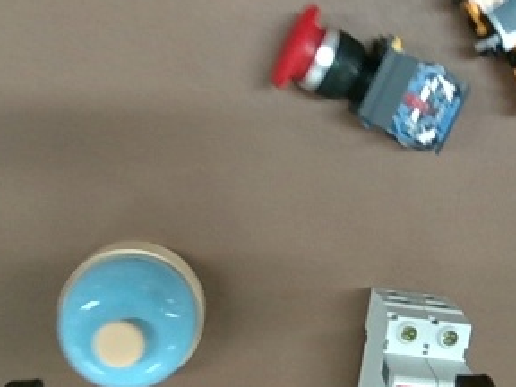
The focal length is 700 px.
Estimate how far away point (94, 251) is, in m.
0.320
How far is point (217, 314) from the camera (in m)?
0.326
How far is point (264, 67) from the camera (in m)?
0.314
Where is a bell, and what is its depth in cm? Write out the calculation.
Position in the image: (131, 316)
Endpoints: (58, 318), (203, 318)
Span in the image = 203 - 58 = 145 px
Physical span: about 6.1 cm
Distance = focal length * physical span / span in the image = 700 * 6.1 / 145 = 29.4 cm
